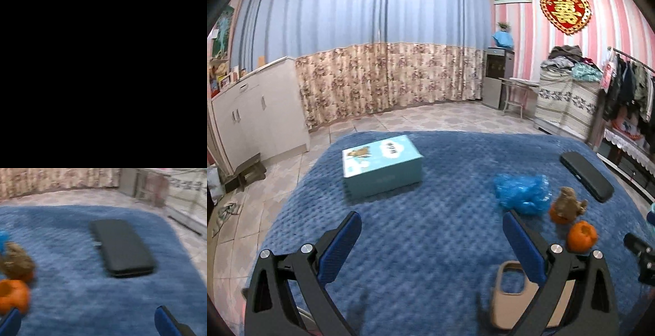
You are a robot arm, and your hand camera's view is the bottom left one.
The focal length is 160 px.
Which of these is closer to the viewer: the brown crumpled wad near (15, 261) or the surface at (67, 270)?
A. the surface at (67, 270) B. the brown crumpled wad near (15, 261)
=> B.
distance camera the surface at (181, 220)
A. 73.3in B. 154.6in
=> A.
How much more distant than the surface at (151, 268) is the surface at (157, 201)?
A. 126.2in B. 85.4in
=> B.
